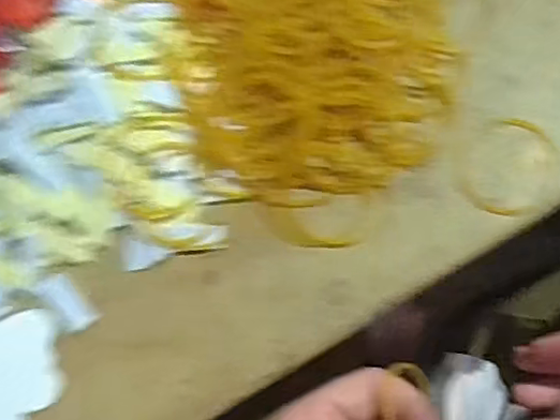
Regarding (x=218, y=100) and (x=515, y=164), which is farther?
(x=218, y=100)

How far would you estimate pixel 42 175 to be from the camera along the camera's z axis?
32.1 centimetres

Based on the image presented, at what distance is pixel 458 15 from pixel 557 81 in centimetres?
5.9

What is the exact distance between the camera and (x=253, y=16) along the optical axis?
1.059 ft

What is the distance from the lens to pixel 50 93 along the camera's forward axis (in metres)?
0.329

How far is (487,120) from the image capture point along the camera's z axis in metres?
0.301

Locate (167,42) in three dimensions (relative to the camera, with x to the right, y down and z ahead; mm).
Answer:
(-50, -78, 333)

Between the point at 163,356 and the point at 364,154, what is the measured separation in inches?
5.20

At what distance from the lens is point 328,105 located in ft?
0.995

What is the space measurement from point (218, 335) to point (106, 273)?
0.059m

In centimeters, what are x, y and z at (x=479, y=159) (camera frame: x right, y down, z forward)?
(9.7, -2.5, 29.7)

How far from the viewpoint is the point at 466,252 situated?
285 mm

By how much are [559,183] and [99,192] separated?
0.217 m

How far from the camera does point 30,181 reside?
32.2cm

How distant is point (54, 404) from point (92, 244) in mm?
74

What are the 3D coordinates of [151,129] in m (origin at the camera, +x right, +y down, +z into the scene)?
(-0.057, -0.036, 0.319)

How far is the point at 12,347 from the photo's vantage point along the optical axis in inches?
12.00

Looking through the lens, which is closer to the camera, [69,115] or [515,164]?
[515,164]

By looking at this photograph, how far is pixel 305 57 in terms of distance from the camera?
30.7 cm

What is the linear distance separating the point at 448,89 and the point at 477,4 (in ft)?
0.161
